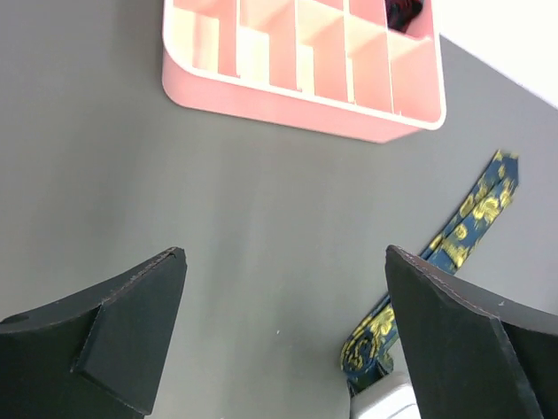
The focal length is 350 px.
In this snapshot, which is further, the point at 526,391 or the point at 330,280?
the point at 330,280

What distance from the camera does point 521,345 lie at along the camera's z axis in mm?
62

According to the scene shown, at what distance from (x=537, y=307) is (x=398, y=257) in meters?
0.575

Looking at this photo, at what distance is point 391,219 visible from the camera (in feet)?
1.453

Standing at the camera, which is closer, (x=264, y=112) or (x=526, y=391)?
(x=526, y=391)

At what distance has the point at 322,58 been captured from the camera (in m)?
0.405

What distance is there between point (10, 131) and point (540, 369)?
357 mm

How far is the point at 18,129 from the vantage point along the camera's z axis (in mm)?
283

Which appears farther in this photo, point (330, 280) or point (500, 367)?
point (330, 280)

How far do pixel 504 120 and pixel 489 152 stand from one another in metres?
0.083

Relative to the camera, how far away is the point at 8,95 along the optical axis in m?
0.284

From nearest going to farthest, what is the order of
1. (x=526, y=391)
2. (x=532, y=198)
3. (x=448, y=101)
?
(x=526, y=391), (x=448, y=101), (x=532, y=198)

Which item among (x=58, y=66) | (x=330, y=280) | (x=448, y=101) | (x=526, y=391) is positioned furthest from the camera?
(x=448, y=101)

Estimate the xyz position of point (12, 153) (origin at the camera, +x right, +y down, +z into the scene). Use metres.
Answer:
(-0.216, -0.045, 0.279)

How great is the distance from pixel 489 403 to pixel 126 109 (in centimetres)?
34.0

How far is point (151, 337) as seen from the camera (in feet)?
0.372

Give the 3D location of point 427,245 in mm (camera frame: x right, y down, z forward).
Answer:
(200, 49, 463)

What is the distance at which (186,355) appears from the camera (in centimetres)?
31.4

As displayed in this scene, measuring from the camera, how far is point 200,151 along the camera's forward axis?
347 millimetres

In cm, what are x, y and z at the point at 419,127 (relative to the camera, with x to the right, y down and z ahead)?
(15.2, -8.9, 37.2)

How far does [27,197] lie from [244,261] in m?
0.194

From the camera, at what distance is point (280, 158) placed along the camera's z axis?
38.6 centimetres

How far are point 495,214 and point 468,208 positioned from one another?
0.064m
